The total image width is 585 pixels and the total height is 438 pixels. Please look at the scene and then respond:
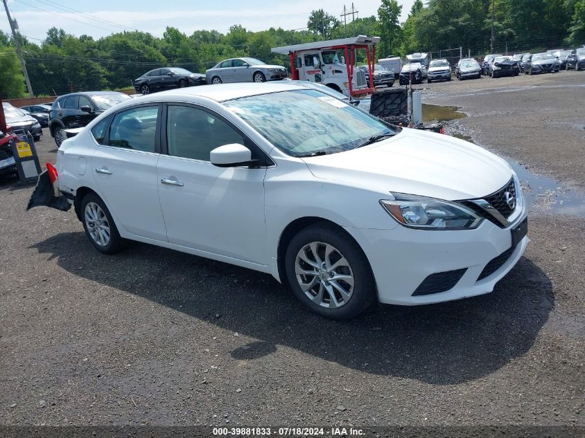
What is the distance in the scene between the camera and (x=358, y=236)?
357cm

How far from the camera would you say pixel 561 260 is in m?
4.63

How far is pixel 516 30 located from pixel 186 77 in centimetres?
5670

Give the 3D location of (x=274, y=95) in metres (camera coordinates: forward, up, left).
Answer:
(4.89, 1.17, 0.17)

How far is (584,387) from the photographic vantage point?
9.72ft

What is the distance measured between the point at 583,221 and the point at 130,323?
15.6 ft

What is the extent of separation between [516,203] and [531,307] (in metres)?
0.79

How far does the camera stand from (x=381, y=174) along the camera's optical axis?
12.0ft

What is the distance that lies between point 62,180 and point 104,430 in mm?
3804

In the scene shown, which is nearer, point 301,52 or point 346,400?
point 346,400

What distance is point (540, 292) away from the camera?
4095 mm

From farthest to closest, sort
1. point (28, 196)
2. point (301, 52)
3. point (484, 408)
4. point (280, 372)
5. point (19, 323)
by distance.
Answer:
point (301, 52) → point (28, 196) → point (19, 323) → point (280, 372) → point (484, 408)

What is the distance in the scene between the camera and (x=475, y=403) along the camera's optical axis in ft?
9.61

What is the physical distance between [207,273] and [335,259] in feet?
5.91

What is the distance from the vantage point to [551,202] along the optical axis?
6.42 metres

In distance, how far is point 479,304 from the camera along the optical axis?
4013 millimetres

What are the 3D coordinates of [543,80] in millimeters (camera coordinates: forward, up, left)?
(29588, 7917, -14309)

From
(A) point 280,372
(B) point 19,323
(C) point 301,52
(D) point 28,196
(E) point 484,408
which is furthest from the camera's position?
(C) point 301,52

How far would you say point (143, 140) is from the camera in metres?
5.09

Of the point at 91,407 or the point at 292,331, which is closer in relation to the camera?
the point at 91,407

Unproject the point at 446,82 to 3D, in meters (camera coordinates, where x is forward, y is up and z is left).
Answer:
(39.07, 10.30, -11.58)

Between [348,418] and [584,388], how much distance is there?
1.35 metres

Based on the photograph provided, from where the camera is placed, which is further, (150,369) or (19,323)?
(19,323)
